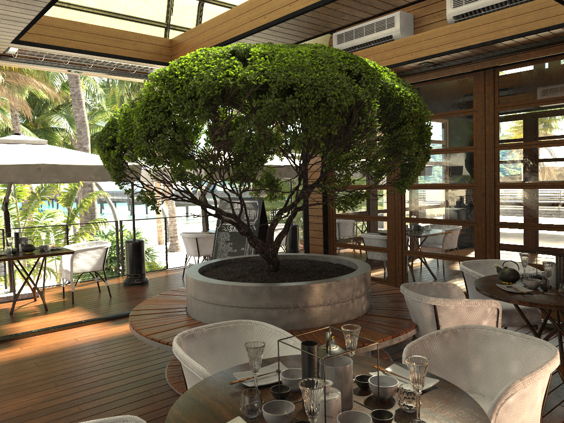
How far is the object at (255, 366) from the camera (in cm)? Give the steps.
Edges: (255, 340), (255, 389)
Physical size ≈ 18.8 cm
Apparent size = 389 - 340 = 49 px
Focal length ≈ 490 px
Depth = focal length · physical size / apparent size = 490 · 18.8 / 49 = 188.0 cm
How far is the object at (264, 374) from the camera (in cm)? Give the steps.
Edges: (230, 383), (287, 369)
Physical size ≈ 25.5 cm
Apparent size = √((287 - 230)² + (383 - 369)²) = 59 px
Depth = focal length · physical size / apparent size = 490 · 25.5 / 59 = 211.8 cm
